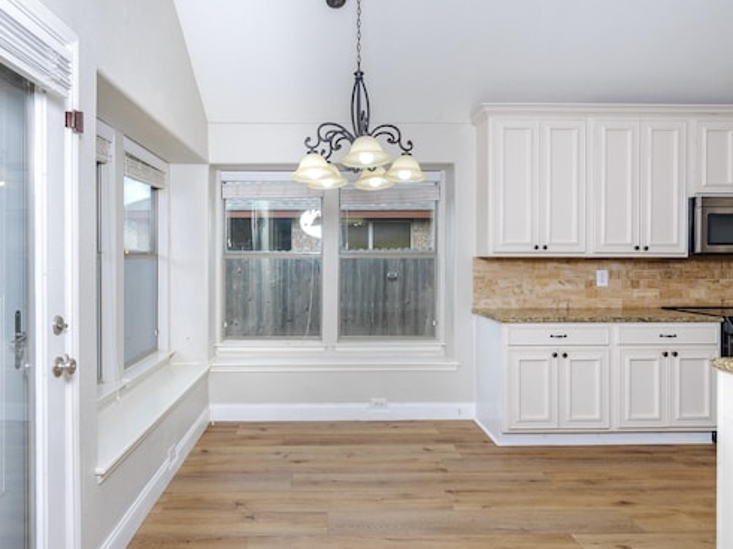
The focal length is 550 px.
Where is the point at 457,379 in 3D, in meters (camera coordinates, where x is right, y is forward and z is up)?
(0.72, 4.31, -0.83)

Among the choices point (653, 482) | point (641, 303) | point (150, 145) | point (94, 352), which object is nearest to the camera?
point (94, 352)

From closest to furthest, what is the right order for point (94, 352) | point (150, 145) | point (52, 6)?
1. point (52, 6)
2. point (94, 352)
3. point (150, 145)

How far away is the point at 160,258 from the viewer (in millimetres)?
4168

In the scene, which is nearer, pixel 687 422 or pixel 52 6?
pixel 52 6

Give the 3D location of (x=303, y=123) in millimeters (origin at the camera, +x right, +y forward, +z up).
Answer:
(-472, 4213, 1151)

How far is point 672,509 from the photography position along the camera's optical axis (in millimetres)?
2715

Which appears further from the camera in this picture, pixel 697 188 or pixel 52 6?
pixel 697 188

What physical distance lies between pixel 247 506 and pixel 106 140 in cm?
208

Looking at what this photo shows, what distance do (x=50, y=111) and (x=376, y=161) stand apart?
1213 mm

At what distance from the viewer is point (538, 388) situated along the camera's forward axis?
144 inches

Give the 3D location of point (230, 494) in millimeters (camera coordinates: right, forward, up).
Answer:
(-722, 2943, -1174)

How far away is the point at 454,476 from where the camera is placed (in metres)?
3.17

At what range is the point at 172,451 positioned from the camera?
321 centimetres

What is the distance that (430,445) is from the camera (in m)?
3.71

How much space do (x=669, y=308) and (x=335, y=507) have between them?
299 centimetres

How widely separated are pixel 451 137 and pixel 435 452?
233 centimetres

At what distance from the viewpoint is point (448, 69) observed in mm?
3839

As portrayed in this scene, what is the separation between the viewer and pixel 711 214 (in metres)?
3.83

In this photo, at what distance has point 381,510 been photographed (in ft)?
8.99

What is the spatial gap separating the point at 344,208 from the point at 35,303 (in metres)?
2.89

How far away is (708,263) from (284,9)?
366cm

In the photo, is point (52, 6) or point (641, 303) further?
point (641, 303)
